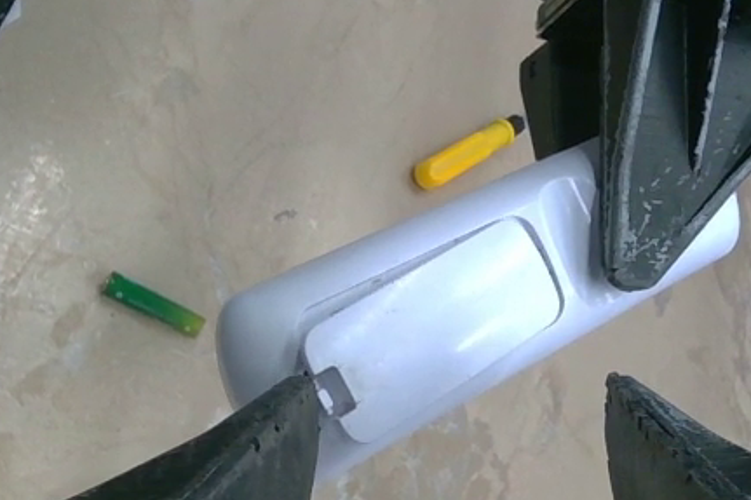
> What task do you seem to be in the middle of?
Handling a white device's cover
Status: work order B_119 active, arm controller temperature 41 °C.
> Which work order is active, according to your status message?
The active work order is B_119.
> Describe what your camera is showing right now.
A rounded white device with a cover panel lies on a worn beige surface near a small green cylinder and a yellow object with a black tip, with dark gripper parts at the edges of the view.
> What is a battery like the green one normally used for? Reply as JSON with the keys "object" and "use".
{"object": "battery", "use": "powering small electronic devices"}
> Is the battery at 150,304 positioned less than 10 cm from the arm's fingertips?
No.
